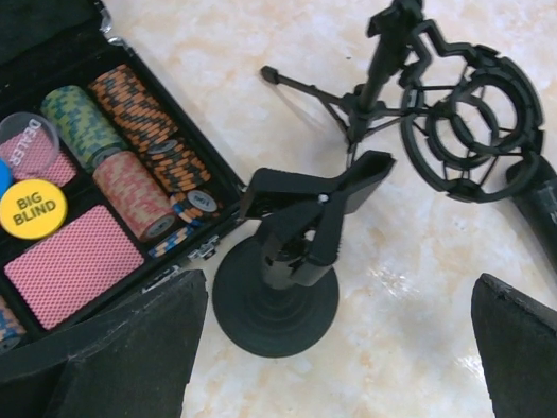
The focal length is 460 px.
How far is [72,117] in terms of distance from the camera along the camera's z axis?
40.3 cm

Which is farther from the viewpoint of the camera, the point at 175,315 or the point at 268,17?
the point at 268,17

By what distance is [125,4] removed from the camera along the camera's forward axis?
0.497 meters

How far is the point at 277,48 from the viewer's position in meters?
0.488

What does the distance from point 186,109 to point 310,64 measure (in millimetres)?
136

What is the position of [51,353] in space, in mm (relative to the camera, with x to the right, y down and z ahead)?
(-41, 26, 87)

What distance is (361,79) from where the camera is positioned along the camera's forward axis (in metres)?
0.480

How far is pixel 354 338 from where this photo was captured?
397 mm

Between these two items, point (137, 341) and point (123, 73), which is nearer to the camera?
point (137, 341)

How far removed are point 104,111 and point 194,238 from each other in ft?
0.476

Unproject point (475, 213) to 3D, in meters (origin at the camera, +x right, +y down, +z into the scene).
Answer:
(0.197, 0.005, 0.437)

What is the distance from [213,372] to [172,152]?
0.189 metres

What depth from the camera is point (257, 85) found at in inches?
18.62

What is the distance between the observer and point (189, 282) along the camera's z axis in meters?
0.138

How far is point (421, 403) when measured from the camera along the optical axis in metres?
0.381

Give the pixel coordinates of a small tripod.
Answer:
(465, 120)

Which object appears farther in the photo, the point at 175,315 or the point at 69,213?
the point at 69,213
